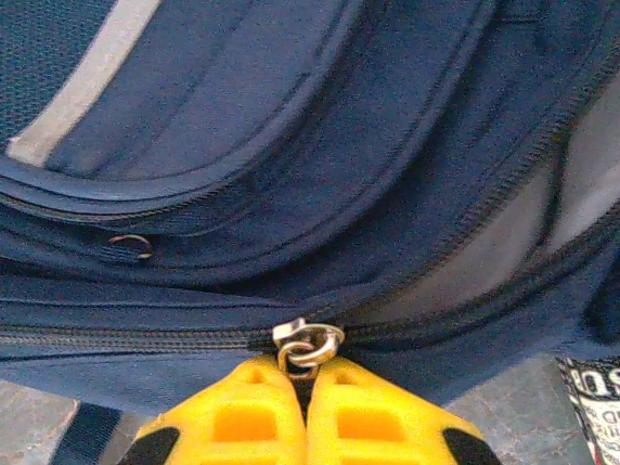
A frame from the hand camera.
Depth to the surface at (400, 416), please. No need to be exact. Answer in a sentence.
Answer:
From the lens, the surface at (400, 416) is about 7 centimeters away.
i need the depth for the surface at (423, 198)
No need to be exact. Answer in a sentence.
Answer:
The camera sees the surface at (423, 198) at a depth of 11 centimeters.
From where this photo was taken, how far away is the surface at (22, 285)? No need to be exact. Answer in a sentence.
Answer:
From the viewpoint of this photo, the surface at (22, 285) is 10 centimeters away.
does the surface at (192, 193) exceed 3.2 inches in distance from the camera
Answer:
yes
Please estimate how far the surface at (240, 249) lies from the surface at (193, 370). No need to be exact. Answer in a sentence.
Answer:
In the real scene, the surface at (240, 249) and the surface at (193, 370) are separated by 3 centimeters, point to point.
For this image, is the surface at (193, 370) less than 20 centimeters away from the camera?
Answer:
yes
